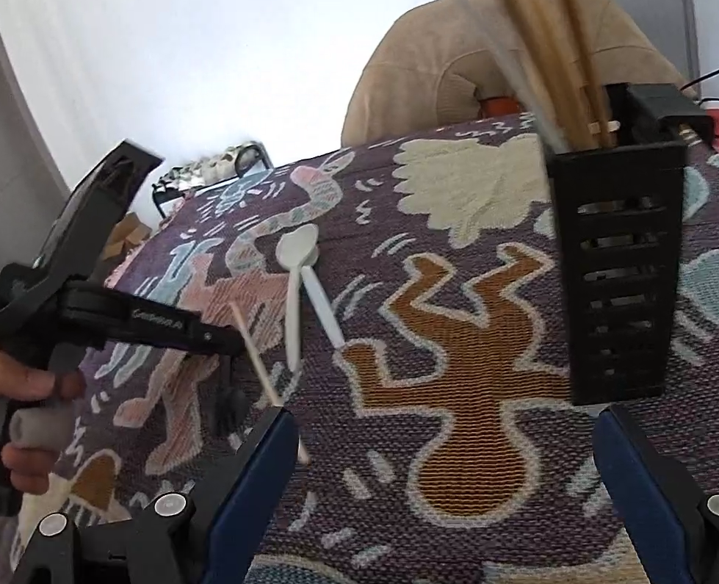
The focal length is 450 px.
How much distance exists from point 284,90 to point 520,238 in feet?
5.93

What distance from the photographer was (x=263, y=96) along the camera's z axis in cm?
188.4

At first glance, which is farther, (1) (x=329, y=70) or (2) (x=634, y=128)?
(1) (x=329, y=70)

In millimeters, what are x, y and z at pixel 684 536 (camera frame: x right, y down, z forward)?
(54, 44, 55)

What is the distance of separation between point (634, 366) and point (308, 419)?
0.17 m

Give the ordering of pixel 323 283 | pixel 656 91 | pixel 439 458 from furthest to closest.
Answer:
pixel 323 283 → pixel 439 458 → pixel 656 91

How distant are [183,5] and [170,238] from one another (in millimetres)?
1720

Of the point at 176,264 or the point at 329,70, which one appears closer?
the point at 176,264

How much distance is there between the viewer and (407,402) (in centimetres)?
22.8

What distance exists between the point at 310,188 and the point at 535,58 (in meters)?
0.45

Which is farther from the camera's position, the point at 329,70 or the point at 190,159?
the point at 190,159

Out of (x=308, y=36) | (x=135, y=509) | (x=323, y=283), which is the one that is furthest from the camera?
(x=308, y=36)

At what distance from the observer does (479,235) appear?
1.049 ft

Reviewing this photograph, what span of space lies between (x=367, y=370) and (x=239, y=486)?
6.86 inches

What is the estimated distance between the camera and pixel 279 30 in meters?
1.66

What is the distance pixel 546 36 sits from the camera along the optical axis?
8.7cm

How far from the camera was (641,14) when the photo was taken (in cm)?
118.3

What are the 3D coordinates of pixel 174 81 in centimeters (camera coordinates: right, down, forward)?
(-95.4, -101.5, 193.3)

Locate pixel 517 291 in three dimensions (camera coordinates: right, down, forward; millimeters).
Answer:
(94, 0, 261)

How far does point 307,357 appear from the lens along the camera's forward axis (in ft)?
0.95

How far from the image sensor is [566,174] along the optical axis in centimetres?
12.1

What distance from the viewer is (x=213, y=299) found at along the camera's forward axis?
1.298 feet

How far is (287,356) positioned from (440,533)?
157 mm
